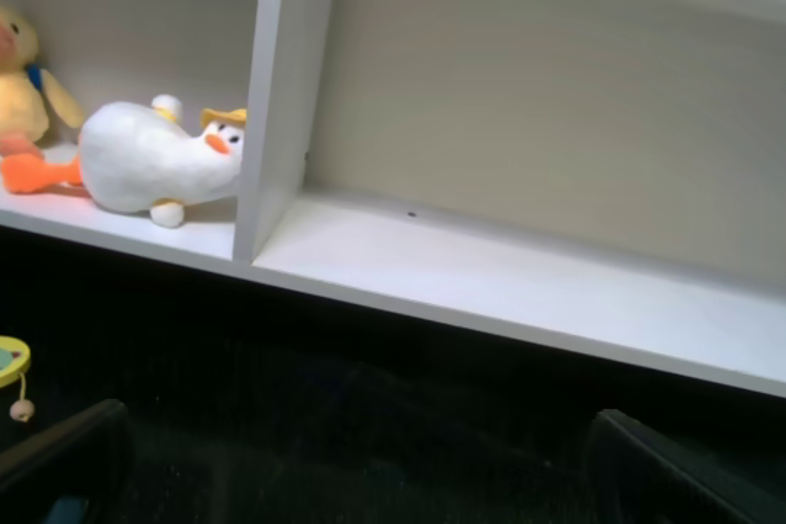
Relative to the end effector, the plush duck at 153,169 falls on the left.
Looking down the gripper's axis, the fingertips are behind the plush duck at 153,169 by 237 millimetres.
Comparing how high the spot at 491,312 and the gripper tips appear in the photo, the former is higher.
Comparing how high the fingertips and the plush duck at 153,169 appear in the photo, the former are lower.
